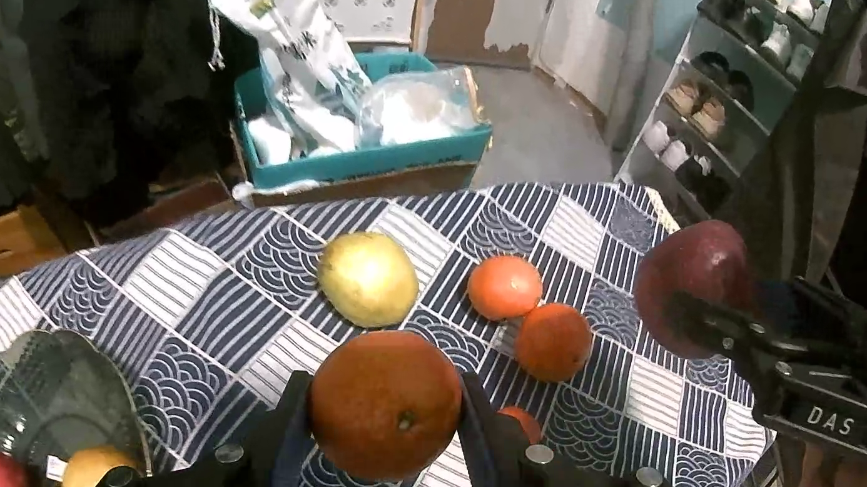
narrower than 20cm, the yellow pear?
Yes
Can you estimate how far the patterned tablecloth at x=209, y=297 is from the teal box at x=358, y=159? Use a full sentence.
A string stretched from the teal box to the patterned tablecloth would measure 27.1cm.
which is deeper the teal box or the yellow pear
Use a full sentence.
Comparing the teal box with the yellow pear, the object at greater depth is the teal box.
